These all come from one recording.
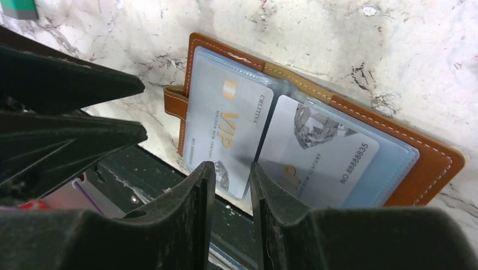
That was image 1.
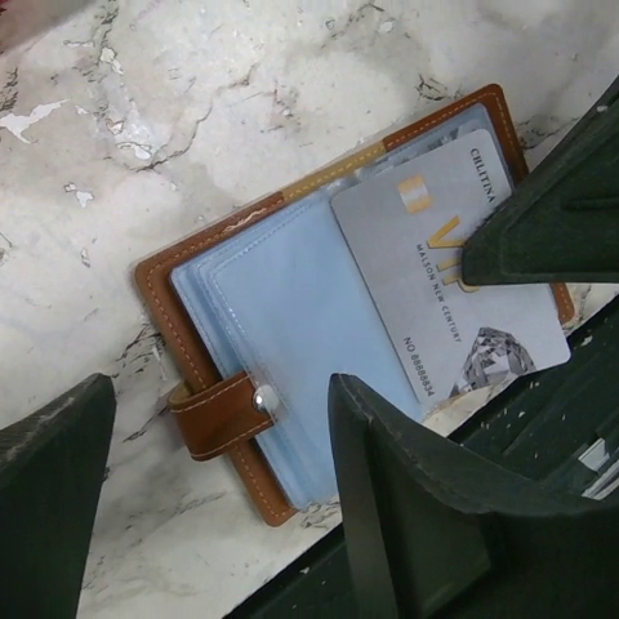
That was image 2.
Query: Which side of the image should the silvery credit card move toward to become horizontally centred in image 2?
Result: left
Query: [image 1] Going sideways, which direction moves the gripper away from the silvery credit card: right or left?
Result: left
